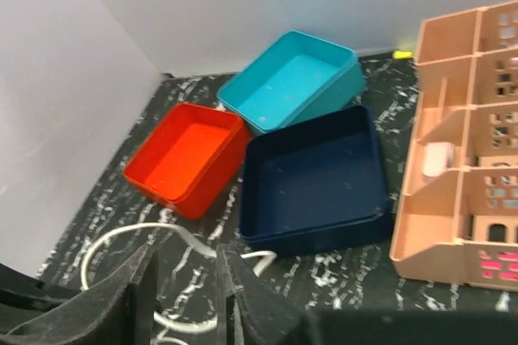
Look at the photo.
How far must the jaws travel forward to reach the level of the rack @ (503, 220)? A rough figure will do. 0.18 m
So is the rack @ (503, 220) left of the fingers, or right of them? Right
